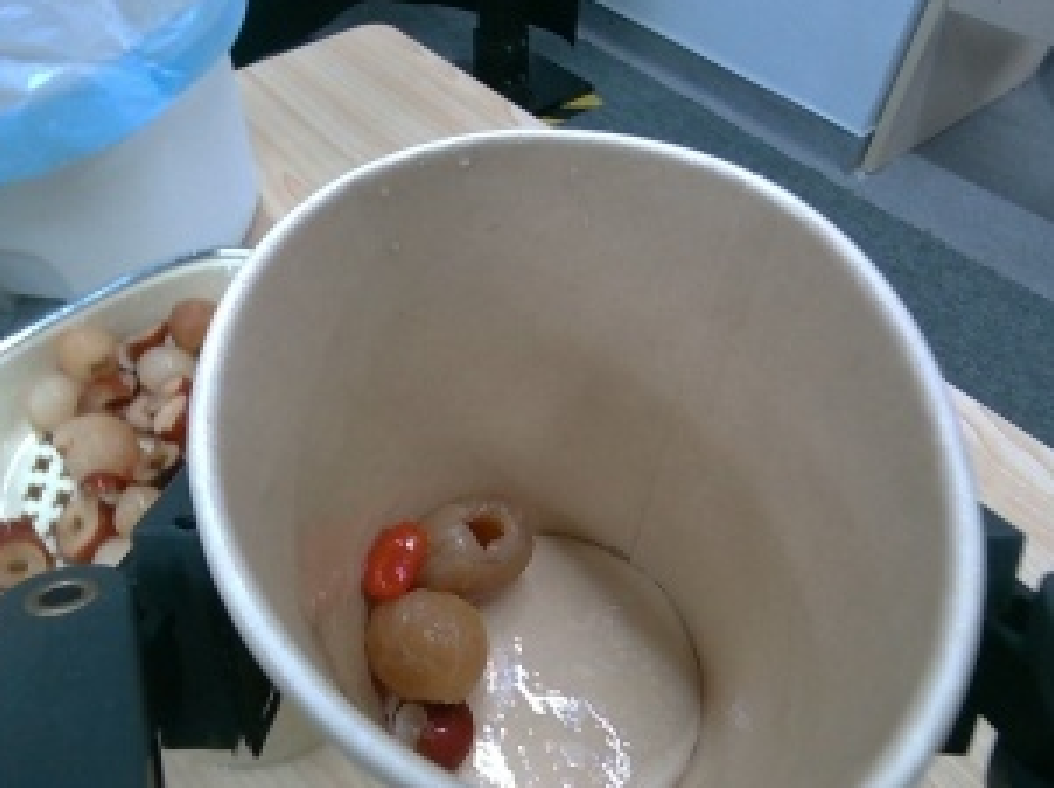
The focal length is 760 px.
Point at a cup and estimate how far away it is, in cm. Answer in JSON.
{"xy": [586, 464], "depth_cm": 15.4}
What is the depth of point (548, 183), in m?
0.100
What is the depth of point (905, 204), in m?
1.413
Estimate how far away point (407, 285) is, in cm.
10.7
